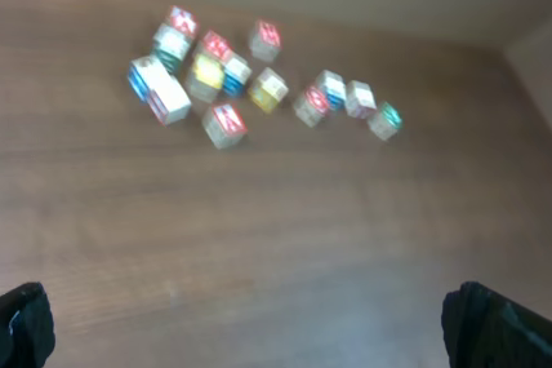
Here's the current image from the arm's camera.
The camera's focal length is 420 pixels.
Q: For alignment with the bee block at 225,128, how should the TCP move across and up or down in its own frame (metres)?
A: left: 0.032 metres, down: 0.100 metres
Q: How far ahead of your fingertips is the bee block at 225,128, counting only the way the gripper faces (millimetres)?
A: 348 millimetres
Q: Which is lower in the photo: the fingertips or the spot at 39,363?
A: the spot at 39,363
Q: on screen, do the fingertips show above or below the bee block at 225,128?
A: below
